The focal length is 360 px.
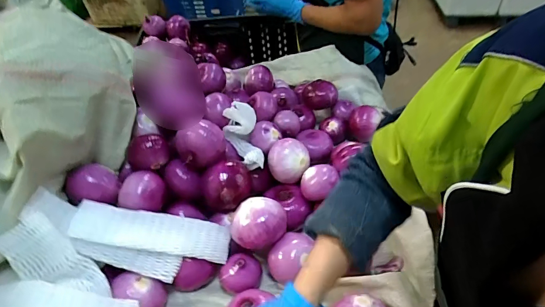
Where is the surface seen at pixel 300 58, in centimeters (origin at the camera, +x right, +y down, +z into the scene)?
(8.4, -27.7, 106.9)

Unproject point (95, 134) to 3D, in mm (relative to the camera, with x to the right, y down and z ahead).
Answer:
(-291, -31, 616)

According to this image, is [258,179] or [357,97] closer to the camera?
[258,179]

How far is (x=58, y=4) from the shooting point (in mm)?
644

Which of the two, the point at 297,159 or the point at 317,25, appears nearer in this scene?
the point at 297,159

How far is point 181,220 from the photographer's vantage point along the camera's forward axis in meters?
0.617

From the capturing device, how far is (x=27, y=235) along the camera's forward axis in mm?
521

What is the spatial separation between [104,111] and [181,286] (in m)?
0.317

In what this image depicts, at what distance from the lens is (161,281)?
58.3 centimetres

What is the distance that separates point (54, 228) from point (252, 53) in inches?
48.10

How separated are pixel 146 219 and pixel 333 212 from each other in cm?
33.5

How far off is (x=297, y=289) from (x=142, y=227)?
1.049ft

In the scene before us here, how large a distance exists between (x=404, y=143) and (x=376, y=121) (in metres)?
0.513

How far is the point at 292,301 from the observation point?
37.7 centimetres

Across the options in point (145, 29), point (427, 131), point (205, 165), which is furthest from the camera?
point (145, 29)

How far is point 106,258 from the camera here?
1.857ft

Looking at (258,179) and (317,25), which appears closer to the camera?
(258,179)

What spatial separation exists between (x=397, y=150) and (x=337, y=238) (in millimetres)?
119

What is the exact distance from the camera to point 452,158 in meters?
0.343

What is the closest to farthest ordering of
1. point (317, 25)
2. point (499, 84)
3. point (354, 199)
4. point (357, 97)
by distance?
point (499, 84) → point (354, 199) → point (357, 97) → point (317, 25)

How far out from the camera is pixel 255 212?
1.937 feet

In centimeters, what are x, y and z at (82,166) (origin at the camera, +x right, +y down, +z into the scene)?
(-32.0, 2.2, 63.1)

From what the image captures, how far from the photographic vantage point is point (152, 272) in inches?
22.87
